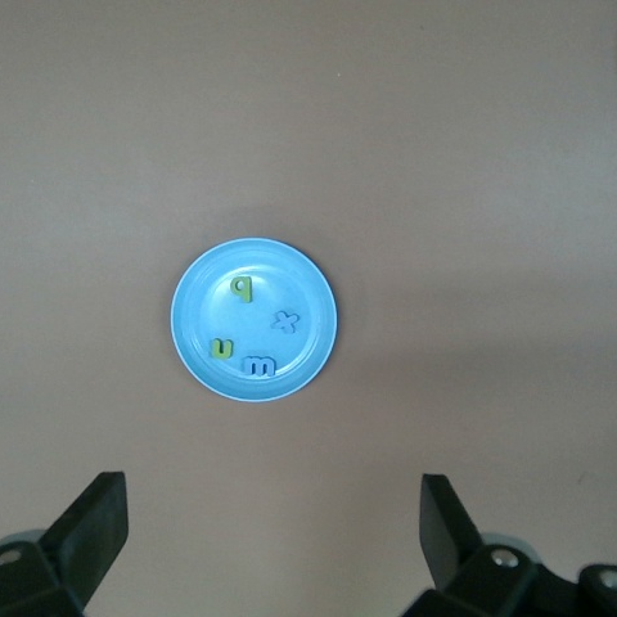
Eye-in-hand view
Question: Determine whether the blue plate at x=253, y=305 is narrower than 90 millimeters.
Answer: no

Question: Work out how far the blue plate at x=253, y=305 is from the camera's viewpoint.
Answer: 61.7 centimeters

